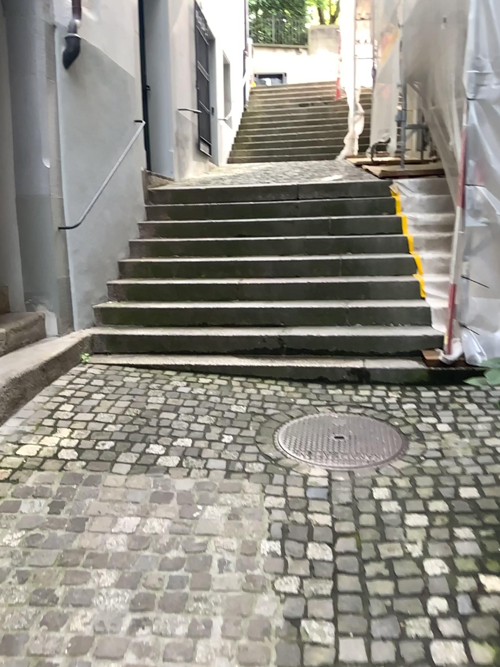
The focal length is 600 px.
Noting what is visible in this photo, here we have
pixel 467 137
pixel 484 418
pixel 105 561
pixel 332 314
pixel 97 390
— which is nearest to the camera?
pixel 105 561

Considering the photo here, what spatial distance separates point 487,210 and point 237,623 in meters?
3.06

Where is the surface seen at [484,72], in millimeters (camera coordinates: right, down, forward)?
(1528, -1698, 3899)

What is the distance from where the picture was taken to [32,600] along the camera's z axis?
2.11 m

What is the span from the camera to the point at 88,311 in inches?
197

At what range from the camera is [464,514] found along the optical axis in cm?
253

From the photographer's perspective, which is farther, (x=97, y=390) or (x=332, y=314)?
(x=332, y=314)

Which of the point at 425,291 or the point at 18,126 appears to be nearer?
the point at 18,126

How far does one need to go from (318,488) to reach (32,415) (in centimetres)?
170

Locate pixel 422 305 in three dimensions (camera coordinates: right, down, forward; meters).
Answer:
(1.36, -0.22, 4.70)

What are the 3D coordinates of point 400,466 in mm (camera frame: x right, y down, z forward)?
(748, 661, 2978)

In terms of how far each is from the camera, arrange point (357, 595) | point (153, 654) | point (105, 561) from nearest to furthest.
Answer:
point (153, 654) → point (357, 595) → point (105, 561)

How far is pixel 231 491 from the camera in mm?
2770

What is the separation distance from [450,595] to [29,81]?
4102 millimetres

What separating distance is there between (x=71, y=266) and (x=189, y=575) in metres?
2.96

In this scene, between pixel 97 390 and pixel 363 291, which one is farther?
pixel 363 291

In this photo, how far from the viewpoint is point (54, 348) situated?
4055 millimetres

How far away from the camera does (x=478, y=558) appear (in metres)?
2.24

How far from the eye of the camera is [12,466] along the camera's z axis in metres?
2.91

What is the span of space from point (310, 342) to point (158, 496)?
208 cm

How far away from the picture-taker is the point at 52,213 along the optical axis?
4.36 m

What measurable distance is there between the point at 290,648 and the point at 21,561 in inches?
43.5

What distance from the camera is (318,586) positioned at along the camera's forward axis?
2.15 meters
